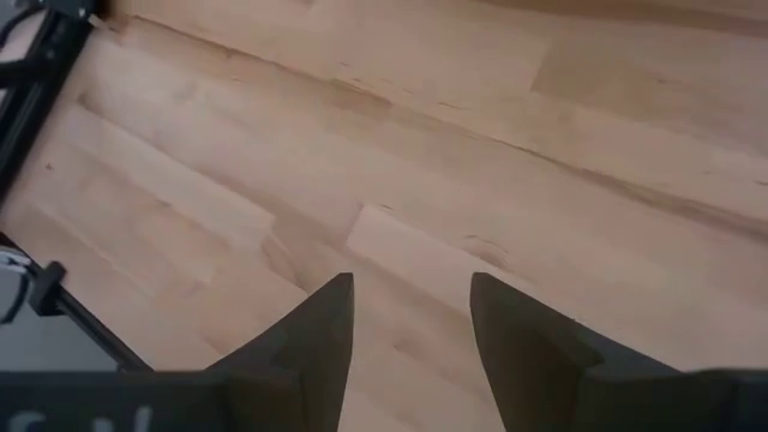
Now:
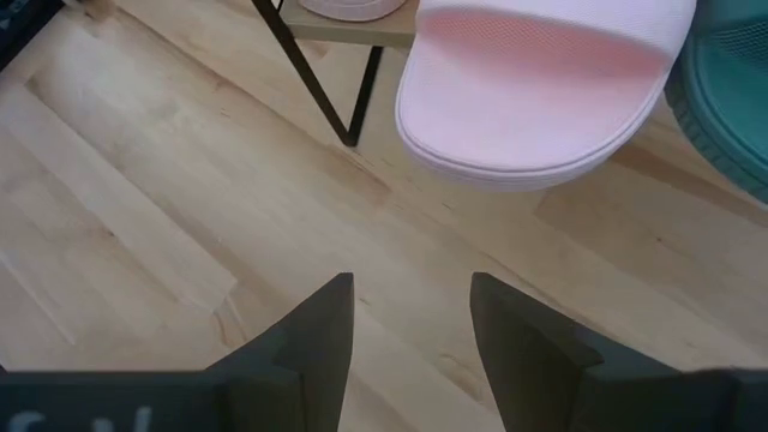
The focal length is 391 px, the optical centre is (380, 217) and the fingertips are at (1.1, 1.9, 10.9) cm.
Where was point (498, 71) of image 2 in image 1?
out of view
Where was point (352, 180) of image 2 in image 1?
[356, 105]
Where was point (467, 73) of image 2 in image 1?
out of view
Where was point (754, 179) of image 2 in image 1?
out of view
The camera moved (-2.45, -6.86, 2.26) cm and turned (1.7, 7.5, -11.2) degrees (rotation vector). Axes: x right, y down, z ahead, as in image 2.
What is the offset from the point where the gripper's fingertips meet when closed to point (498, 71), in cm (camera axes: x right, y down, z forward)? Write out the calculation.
Match in image 1: out of view, so can't triangulate
Estimated depth ≈ 15.0 cm
Right of the camera = (x − centre x) × depth ÷ focal length = (498 − 380) × 15.0 ÷ 391 = 4.5 cm
Down from the camera = (y − centre y) × depth ÷ focal length = (71 − 217) × 15.0 ÷ 391 = -5.6 cm
From the fingertips = (right, down, depth) − fingertips = (4.5, -5.6, 15.0) − (1.1, 1.9, 10.9) = (3.4, -7.5, 4.1) cm
Between the fingers? no
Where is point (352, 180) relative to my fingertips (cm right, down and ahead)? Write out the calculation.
Match in image 1: (356, 105)
Lens distortion: small
With the camera's turn undone = (356, 105) rotated by (-1.7, -7.5, 11.2) degrees = (326, 108)
Disparity in y = 108 − 180 = -72 px
Pixels from centre = 108 − 217 = -109 px
Depth = (focal length × move down − pixels from centre × move ahead) ÷ disparity = (391 × (-6.86) − (-109) × 2.26) ÷ (-72) = (-2682.26 − (-246.34)) ÷ (-72) = -2435.92 ÷ (-72) = 33.8 cm
Right of the camera = (x − centre x) × depth ÷ focal length = (352 − 380) × 33.8 ÷ 391 = -2.4 cm
Down from the camera = (y − centre y) × depth ÷ focal length = (180 − 217) × 33.8 ÷ 391 = -3.2 cm
From the fingertips = (right, down, depth) − fingertips = (-2.4, -3.2, 33.8) − (1.1, 1.9, 10.9) = (-3.5, -5.1, 22.9) cm
Between the fingers? no
